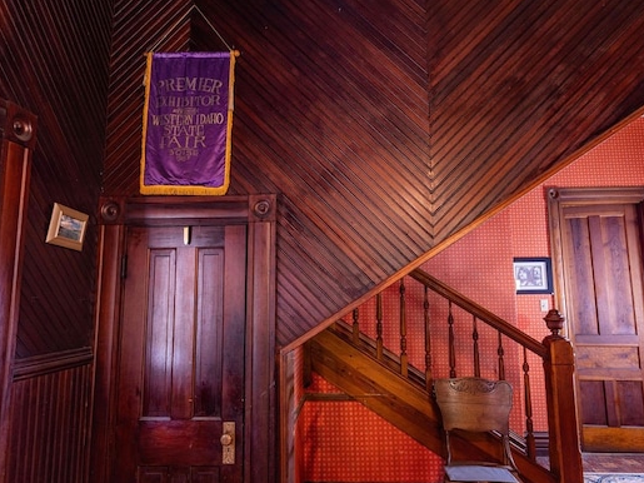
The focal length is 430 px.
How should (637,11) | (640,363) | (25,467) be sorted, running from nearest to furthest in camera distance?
(25,467) → (637,11) → (640,363)

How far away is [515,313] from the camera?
181 inches

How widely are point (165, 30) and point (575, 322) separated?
5.04m

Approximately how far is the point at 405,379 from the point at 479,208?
5.58 ft

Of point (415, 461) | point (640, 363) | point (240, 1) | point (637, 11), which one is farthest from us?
point (640, 363)

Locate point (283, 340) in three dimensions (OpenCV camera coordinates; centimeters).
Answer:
(-21, 55, 237)

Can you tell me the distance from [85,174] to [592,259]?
17.2 feet

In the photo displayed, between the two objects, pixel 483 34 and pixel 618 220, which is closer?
pixel 483 34

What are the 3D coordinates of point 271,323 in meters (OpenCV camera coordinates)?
(-0.28, 0.45, 2.36)

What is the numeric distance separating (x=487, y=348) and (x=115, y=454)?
3.46 m

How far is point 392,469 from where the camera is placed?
3602 mm

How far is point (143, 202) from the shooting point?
2.50m

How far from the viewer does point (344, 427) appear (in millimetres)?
3718

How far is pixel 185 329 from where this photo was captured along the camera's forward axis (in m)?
2.42

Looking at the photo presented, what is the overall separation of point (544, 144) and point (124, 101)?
2.46 metres

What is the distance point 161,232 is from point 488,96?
2029 millimetres

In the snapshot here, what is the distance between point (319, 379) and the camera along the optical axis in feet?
12.4

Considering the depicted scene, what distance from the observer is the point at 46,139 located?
2079 mm

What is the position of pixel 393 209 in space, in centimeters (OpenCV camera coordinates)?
(40, -18, 239)

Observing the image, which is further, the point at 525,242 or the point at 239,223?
the point at 525,242

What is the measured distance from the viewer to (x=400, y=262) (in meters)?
2.36

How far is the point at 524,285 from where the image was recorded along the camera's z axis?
189 inches

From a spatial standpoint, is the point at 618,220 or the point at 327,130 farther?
the point at 618,220
